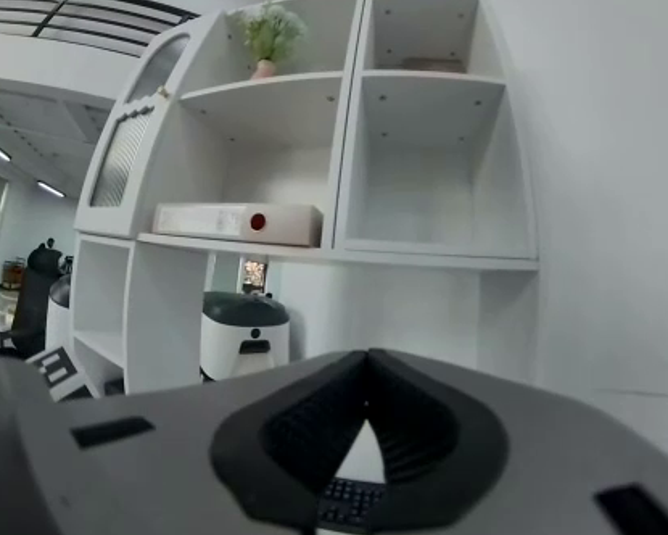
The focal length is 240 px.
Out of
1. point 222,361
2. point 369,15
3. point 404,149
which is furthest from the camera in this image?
point 222,361

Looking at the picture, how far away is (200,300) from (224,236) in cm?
34.9

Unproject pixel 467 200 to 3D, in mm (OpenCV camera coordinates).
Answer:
(312, -151, 500)

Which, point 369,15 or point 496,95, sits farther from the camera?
point 369,15

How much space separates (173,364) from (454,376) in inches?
25.94

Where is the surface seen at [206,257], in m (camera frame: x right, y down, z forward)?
(-0.341, -0.020, 0.630)

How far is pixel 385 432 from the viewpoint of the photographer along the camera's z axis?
99 mm

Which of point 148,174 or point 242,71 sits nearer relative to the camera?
point 148,174

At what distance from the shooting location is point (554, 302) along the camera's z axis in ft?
0.799

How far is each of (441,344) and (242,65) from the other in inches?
40.17

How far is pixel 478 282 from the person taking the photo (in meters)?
0.494

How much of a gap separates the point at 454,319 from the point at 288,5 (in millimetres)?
944

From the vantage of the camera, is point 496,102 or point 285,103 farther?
point 285,103

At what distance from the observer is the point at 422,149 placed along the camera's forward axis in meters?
0.527

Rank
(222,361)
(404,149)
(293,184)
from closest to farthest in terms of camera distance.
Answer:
(404,149)
(293,184)
(222,361)

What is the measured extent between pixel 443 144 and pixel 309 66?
49.4cm

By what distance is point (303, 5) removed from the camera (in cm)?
40.6

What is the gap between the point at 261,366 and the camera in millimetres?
1281

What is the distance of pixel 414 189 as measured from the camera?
20.94 inches

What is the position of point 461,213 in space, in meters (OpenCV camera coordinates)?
(0.294, -0.120, 0.504)

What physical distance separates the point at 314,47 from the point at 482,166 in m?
0.590

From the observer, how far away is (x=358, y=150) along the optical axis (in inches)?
14.43

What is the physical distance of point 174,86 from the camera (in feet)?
1.368
